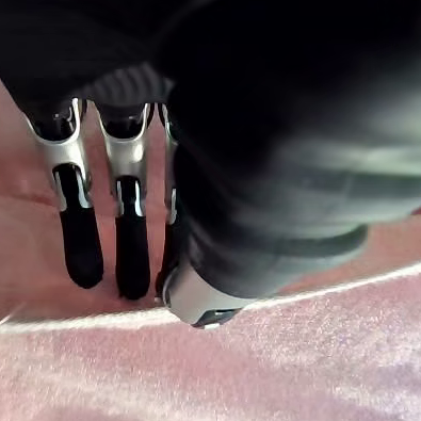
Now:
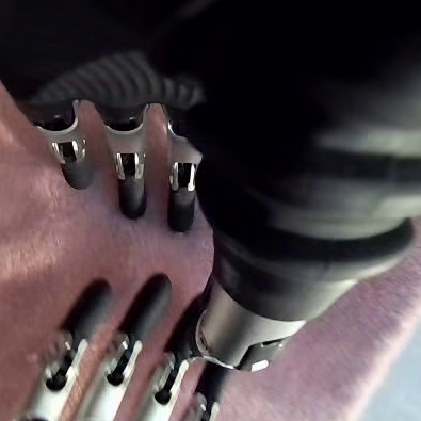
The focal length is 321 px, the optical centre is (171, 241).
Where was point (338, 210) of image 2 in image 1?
on the gripper
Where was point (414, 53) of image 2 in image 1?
on the gripper
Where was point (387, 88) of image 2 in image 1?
on the gripper
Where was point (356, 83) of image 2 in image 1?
on the gripper
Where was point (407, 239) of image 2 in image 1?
on the gripper
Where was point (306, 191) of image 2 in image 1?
on the gripper
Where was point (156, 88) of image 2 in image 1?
on the gripper
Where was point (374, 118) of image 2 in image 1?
on the gripper
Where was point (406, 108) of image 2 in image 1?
on the gripper
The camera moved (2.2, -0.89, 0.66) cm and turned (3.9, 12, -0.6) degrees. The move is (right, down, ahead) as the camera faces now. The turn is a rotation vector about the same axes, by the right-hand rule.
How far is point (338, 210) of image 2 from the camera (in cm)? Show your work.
Match in image 1: it moves with the camera, so can't triangulate
Depth by eye ≈ 5.1 cm
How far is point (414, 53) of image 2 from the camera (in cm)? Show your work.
Match in image 1: it moves with the camera, so can't triangulate
Depth by eye ≈ 3.7 cm
